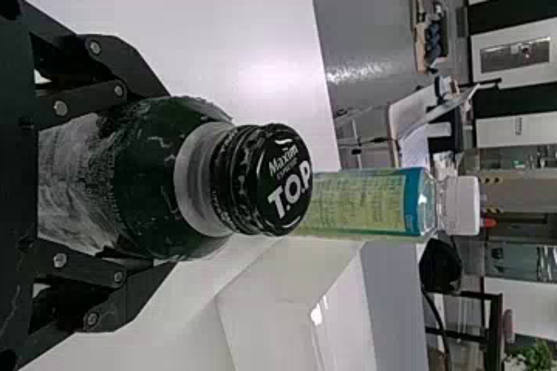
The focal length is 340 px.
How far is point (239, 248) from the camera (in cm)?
28.1
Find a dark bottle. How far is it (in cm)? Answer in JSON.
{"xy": [178, 153], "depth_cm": 11.3}
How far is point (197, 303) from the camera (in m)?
0.24
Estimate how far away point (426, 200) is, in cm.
22.2
